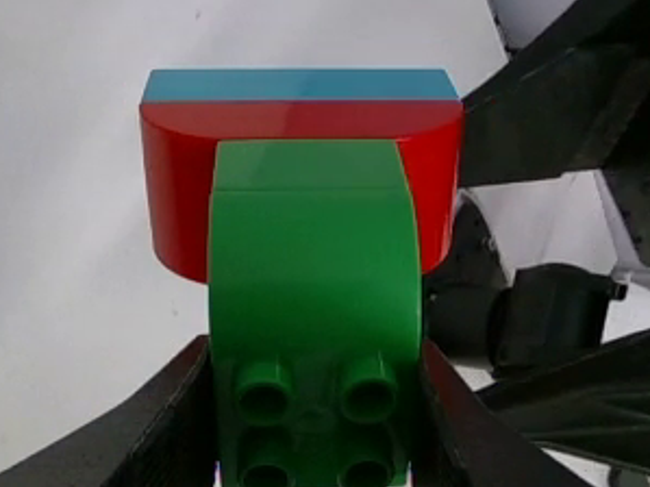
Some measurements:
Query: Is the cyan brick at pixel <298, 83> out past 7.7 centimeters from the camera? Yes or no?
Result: yes
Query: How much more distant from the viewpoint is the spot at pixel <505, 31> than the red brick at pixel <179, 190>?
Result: Roughly 61 centimeters farther from the camera.
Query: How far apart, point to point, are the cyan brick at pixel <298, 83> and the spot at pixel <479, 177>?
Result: ~9 centimeters
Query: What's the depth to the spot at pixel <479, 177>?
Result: Looks like 25 centimeters.
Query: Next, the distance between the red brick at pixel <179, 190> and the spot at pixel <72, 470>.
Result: roughly 8 centimeters
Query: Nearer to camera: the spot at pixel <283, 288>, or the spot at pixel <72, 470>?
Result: That's the spot at pixel <72, 470>.
